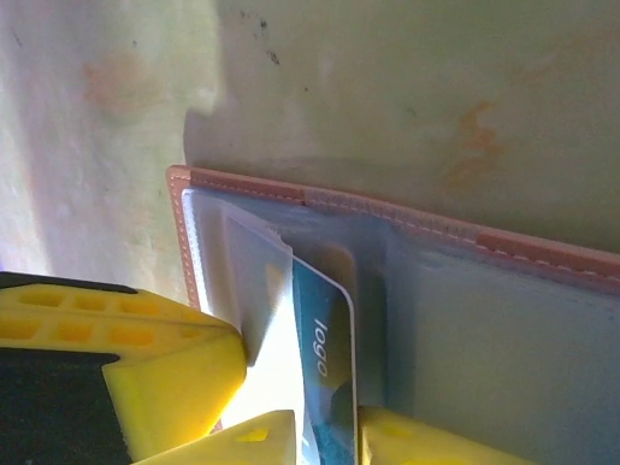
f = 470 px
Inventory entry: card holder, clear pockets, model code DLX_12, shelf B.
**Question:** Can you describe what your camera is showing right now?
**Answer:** Yellow gripper fingers are at a teal card marked 'logo' in a clear-pocketed holder with stitched pinkish-brown edging, lying on a mottled, pale greenish surface.

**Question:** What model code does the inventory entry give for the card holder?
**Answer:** DLX_12

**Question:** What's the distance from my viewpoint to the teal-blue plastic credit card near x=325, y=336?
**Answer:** around 3.6 inches

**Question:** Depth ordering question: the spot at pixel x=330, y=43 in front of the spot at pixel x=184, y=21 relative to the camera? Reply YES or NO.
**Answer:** YES

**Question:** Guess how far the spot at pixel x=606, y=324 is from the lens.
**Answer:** around 2.6 inches

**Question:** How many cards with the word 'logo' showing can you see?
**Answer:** There is one card with that word showing.

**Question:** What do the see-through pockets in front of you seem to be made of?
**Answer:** Clear plastic

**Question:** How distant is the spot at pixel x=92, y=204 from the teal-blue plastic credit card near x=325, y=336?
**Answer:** around 6.7 inches

